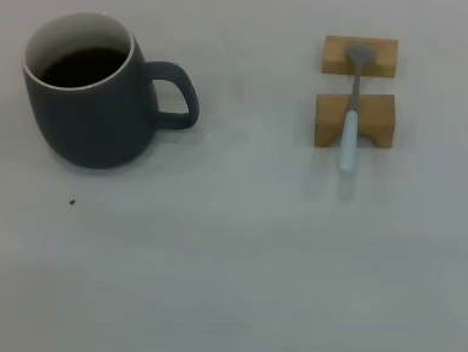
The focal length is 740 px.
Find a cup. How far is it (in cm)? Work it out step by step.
Position in the image: (98, 124)
Opposite edges: (37, 121), (145, 60)
Apparent size = sqrt((145 - 37)^2 + (121 - 60)^2) = 124 px
True size: about 9.1 cm
Depth = focal length * true size / apparent size = 740 * 9.1 / 124 = 54.3 cm
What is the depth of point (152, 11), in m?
0.667
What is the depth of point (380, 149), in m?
0.583
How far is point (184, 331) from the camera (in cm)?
51.1
